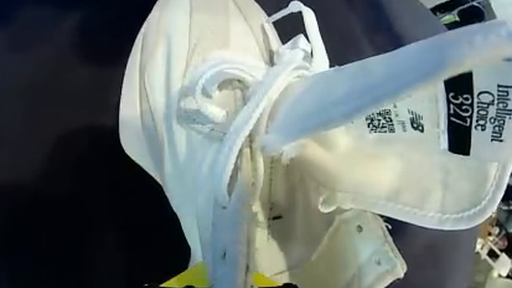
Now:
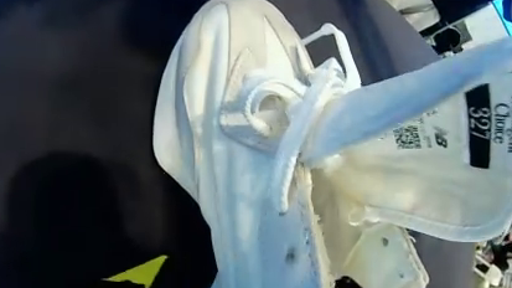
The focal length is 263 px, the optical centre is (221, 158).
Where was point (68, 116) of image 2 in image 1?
[46, 119]
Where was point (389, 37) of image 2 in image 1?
[394, 14]
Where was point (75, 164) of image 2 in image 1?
[52, 159]
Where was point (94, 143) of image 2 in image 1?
[67, 140]
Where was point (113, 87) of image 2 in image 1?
[81, 91]
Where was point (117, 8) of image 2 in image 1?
[86, 15]
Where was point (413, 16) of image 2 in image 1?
out of view
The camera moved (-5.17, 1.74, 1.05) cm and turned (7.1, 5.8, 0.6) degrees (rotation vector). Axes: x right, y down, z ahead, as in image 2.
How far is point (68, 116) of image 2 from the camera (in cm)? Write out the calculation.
In image 1: (46, 119)
Lens distortion: too large to triangulate
Estimated depth ~ 13.9 cm
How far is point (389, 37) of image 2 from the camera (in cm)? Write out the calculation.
In image 1: (394, 14)
Lens distortion: too large to triangulate
Estimated depth ~ 35.3 cm
